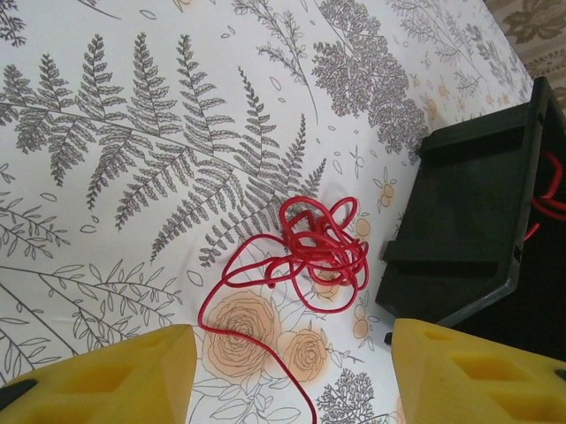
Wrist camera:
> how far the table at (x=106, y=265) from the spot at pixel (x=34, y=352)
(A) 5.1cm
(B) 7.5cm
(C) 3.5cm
C
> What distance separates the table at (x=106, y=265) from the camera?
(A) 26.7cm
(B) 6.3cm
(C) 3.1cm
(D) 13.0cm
D
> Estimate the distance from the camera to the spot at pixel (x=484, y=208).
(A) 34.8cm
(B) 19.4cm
B
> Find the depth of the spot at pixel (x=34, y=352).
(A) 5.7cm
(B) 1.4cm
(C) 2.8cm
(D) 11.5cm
D
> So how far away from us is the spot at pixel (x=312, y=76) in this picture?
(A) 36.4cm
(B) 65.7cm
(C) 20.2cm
C
